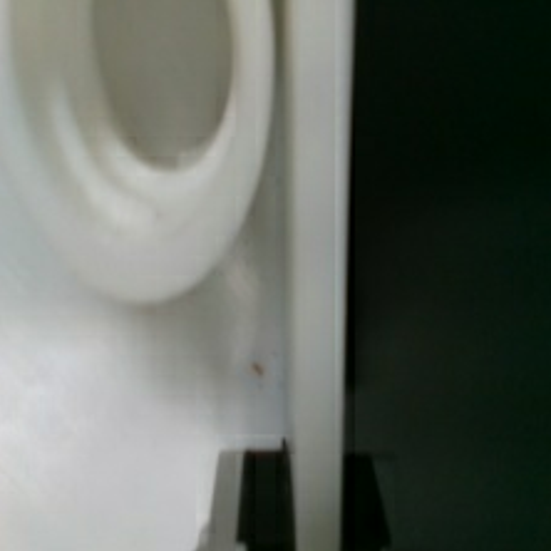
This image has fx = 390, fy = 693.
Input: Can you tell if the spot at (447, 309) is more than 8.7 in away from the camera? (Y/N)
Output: N
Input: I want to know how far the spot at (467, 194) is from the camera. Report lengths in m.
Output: Depth: 0.118 m.
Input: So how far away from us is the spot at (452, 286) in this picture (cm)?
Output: Estimated at 12.3 cm.
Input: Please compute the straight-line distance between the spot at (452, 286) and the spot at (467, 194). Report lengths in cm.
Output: Best guess: 1.7 cm.
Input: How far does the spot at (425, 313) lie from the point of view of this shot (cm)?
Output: That's 12.4 cm.
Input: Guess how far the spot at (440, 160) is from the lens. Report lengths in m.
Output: Roughly 0.115 m from the viewpoint.
